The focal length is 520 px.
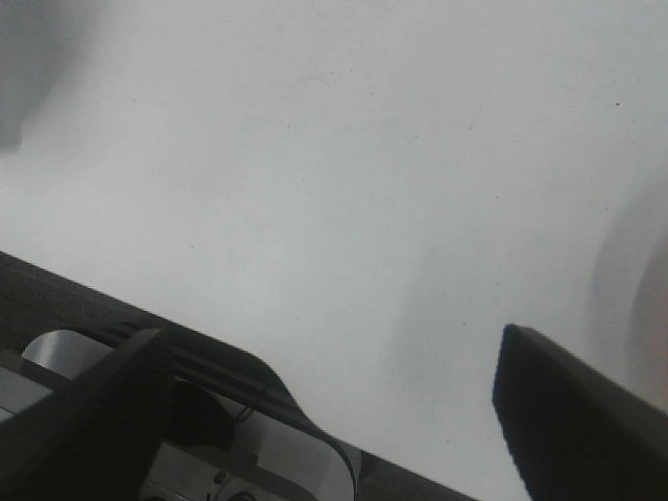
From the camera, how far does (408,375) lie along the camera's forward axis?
29.4 centimetres

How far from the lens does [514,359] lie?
11.1 centimetres

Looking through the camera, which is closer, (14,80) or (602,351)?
(602,351)

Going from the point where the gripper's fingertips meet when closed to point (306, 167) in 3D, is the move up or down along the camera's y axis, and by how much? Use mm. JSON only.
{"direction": "up", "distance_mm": 70}

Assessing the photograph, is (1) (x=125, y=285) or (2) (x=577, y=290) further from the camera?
(1) (x=125, y=285)

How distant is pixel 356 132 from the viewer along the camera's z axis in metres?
0.314

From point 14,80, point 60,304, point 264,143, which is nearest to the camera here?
point 264,143

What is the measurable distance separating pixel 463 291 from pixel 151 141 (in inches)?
8.41

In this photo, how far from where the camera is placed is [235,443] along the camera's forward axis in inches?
26.31

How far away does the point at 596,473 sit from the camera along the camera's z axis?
81 mm

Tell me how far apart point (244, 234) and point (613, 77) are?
230mm

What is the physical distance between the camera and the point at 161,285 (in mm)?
322

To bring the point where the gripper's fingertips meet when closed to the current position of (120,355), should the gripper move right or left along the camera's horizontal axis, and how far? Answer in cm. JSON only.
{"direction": "left", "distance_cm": 4.1}

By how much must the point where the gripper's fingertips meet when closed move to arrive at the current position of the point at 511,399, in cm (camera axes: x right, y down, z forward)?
(3.8, 0.5, -0.8)

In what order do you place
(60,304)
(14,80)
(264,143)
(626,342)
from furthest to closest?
(60,304), (14,80), (264,143), (626,342)

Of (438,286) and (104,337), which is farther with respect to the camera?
(104,337)

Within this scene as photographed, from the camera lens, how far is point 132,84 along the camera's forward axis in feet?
1.113

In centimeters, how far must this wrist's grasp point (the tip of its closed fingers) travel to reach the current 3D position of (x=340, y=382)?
18.8

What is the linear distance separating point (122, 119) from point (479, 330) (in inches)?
10.08

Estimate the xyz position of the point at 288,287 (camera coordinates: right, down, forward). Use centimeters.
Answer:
(-2.7, 3.4, 31.0)

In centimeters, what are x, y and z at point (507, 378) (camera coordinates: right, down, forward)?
(3.8, 3.2, 11.4)

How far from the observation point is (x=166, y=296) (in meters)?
0.320

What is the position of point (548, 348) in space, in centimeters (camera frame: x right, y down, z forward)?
(4.3, 2.3, 10.4)

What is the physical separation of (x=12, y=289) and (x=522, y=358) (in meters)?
1.407

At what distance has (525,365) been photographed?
0.345ft

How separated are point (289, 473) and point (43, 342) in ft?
1.508

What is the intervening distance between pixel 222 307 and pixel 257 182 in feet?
0.259
